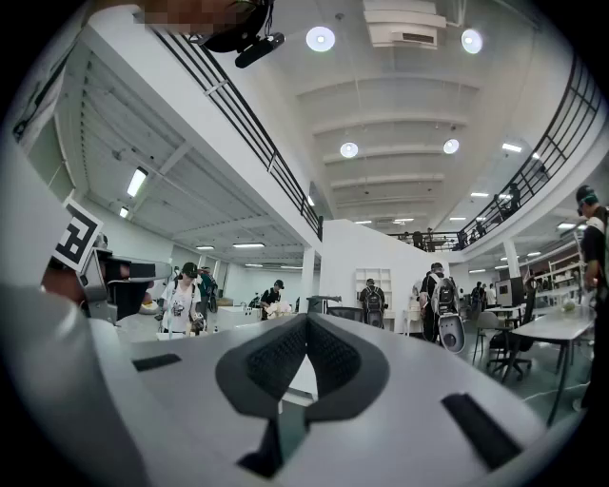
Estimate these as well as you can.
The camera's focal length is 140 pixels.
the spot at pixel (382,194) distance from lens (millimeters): 7230
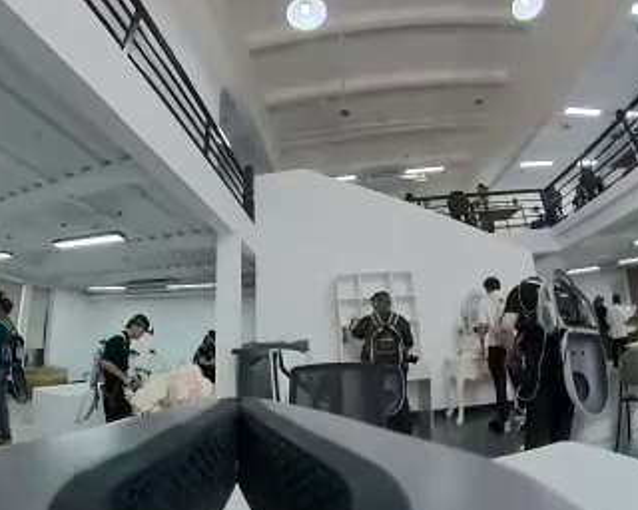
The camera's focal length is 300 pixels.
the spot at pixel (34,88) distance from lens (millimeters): 1295
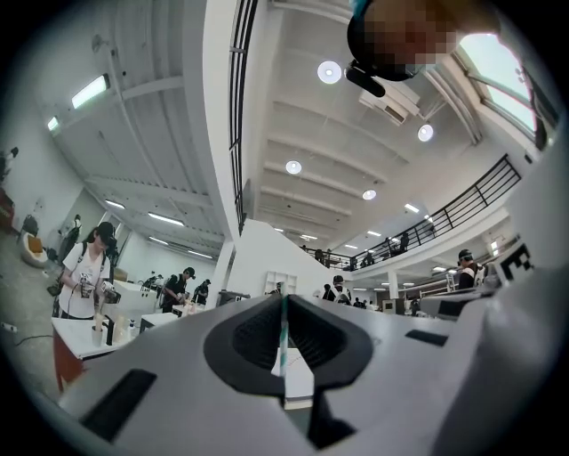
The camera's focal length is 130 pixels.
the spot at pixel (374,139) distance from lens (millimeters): 4050
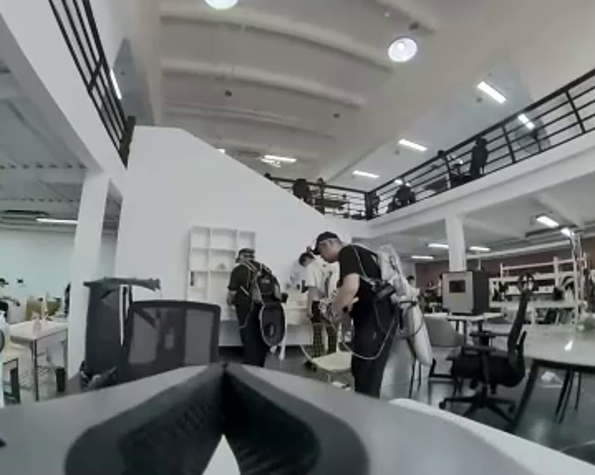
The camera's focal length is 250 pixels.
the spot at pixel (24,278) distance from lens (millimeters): 3601
